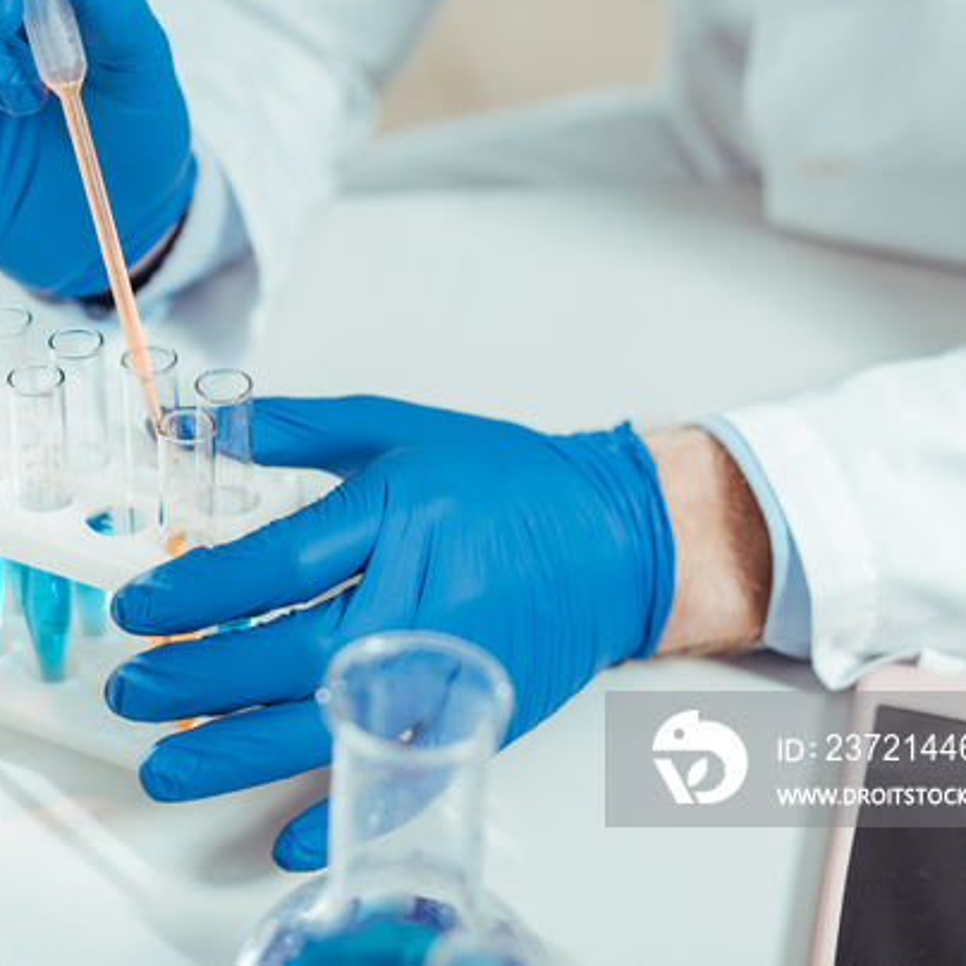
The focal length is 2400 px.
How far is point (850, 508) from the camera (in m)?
0.75
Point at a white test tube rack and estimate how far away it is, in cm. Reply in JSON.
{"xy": [15, 543], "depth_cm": 68.2}
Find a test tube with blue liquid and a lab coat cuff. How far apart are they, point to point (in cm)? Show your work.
Test tube with blue liquid: pixel (41, 500), depth ≈ 69.6 cm
Lab coat cuff: pixel (816, 541), depth ≈ 74.6 cm
Difference across the image ≈ 23.8 cm
Depth difference = 74.6 - 69.6 = 5.0 cm
Distance = √(difference across the image² + depth difference²) = √(23.8² + 5.0²) = 24.3 cm
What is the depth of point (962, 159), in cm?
89.3
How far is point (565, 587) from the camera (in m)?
0.71
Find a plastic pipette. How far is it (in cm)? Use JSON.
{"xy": [65, 87], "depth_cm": 70.2}
